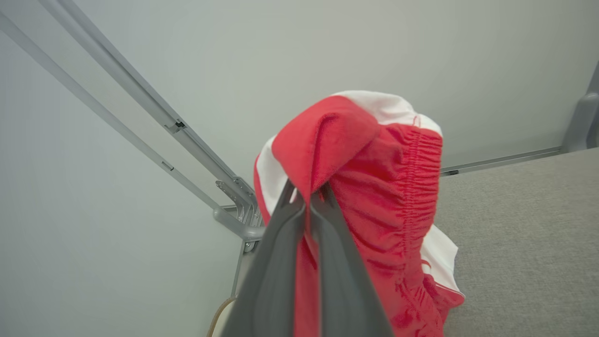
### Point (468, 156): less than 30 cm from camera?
No.

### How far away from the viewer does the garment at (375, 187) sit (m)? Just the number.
0.114

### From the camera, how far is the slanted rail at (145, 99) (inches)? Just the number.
23.3

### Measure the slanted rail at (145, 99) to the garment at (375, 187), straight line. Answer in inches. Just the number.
26.5

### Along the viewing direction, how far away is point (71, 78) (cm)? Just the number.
44.1

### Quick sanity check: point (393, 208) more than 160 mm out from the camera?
No.

